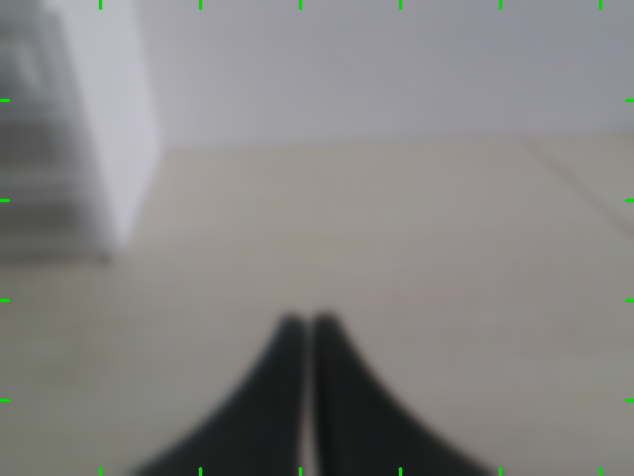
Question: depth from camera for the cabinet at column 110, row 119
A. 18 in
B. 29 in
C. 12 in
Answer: A. 18 in

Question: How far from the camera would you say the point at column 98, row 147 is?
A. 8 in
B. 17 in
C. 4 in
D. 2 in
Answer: B. 17 in

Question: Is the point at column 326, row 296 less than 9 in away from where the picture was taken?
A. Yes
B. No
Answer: B. No

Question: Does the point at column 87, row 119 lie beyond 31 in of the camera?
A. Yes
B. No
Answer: B. No

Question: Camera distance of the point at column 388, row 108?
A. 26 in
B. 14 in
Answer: A. 26 in

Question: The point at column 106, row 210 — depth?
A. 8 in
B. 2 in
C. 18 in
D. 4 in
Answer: C. 18 in

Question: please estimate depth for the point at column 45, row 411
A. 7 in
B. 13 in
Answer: B. 13 in

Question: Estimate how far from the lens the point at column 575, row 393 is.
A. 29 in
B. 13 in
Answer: B. 13 in

